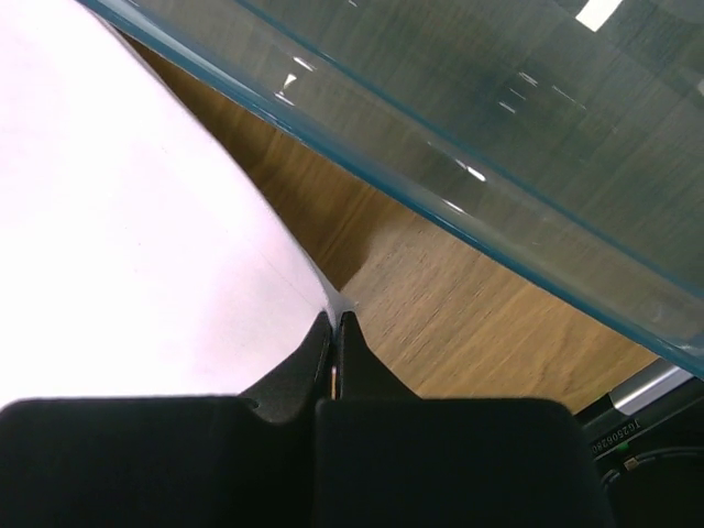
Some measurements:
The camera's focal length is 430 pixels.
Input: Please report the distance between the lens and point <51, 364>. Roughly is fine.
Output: 0.23 m.
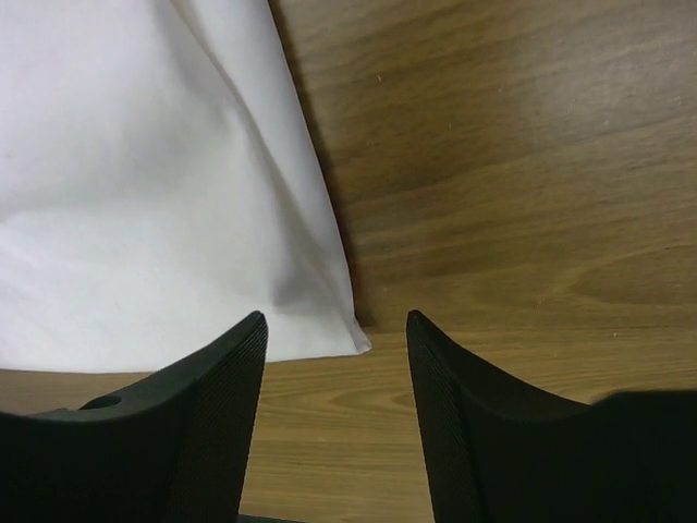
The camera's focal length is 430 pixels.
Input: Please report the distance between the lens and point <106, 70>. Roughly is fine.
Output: 0.12 m.
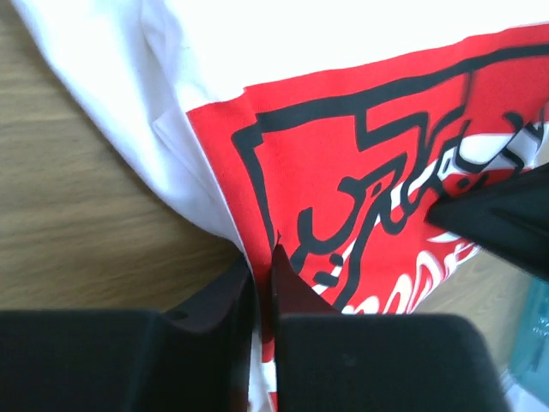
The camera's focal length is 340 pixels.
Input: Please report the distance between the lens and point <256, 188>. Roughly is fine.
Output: 0.12 m.
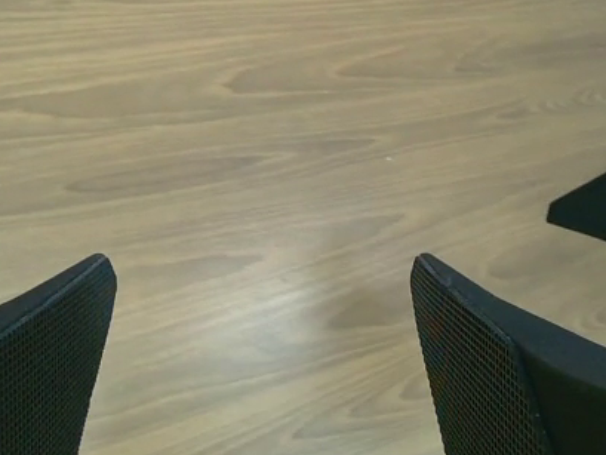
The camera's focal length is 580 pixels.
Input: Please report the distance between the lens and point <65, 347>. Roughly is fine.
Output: 0.12 m.
